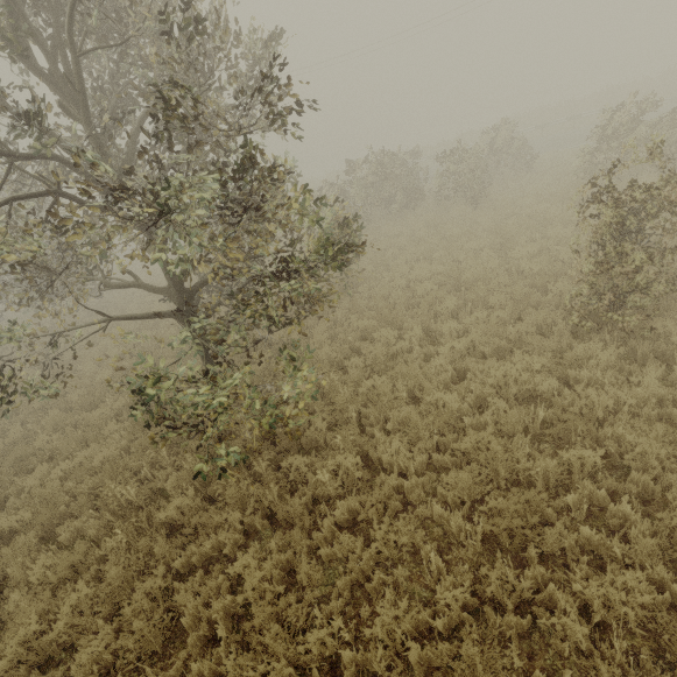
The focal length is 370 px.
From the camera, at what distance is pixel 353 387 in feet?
26.0

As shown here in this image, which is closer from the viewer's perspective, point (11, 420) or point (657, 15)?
point (11, 420)

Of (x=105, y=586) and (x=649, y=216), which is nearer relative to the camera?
(x=105, y=586)

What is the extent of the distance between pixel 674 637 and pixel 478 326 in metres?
5.67

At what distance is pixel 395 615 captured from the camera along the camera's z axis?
4144 millimetres

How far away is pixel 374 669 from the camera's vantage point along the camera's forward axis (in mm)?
3893

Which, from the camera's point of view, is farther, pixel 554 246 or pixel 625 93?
pixel 625 93

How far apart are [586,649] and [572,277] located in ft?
25.7

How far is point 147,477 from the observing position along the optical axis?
7170mm

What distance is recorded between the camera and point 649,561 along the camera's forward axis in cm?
385

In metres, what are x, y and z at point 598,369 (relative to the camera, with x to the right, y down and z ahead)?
(4.23, 0.51, 6.15)

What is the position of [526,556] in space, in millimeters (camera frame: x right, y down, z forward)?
(2187, 2543, 4387)

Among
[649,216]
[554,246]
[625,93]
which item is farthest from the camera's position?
[625,93]

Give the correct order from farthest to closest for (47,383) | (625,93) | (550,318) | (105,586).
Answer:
(625,93) > (550,318) > (47,383) > (105,586)

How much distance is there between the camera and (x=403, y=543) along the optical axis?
16.2 feet

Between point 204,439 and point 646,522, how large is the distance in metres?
5.48

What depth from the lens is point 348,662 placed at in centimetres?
388

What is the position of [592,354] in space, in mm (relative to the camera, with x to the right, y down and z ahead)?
(4389, 282, 6528)

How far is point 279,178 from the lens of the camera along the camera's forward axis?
4.69m

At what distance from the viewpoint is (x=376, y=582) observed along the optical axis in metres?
4.48

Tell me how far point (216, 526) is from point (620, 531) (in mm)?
5472

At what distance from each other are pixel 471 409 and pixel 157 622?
531 centimetres
